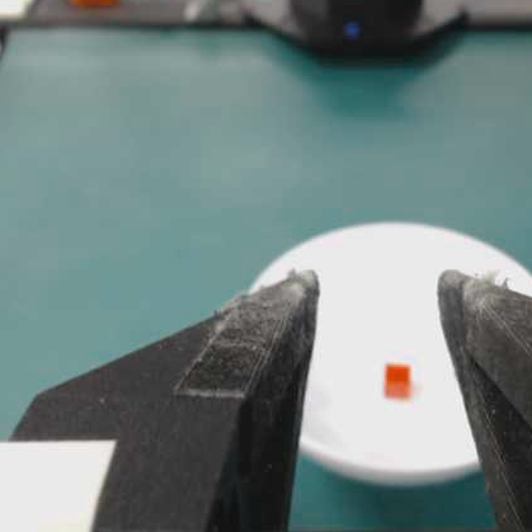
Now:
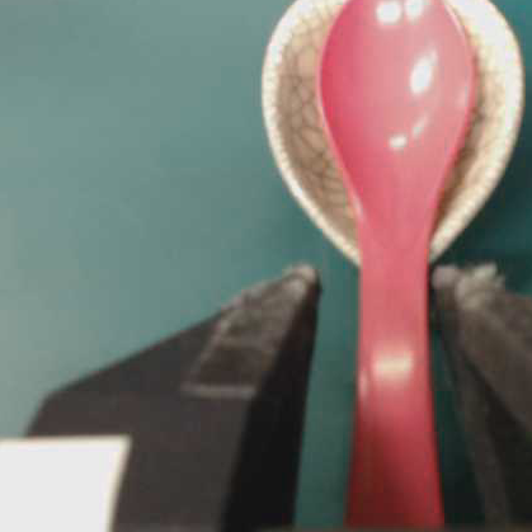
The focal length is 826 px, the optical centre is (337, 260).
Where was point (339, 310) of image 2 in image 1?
out of view
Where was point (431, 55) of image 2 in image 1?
out of view
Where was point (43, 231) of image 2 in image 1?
out of view
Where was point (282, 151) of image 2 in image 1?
out of view
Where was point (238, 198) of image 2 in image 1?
out of view
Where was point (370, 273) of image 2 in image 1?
out of view
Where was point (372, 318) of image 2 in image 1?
out of view
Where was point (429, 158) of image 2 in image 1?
out of view
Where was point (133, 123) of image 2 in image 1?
out of view
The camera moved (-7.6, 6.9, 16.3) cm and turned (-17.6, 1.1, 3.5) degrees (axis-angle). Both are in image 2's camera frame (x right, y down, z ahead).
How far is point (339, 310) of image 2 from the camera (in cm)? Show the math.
In image 1: out of view, so can't triangulate
Depth by eye ~ 19.7 cm
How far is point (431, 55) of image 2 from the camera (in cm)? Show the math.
In image 1: out of view, so can't triangulate
Depth by eye ~ 19.7 cm
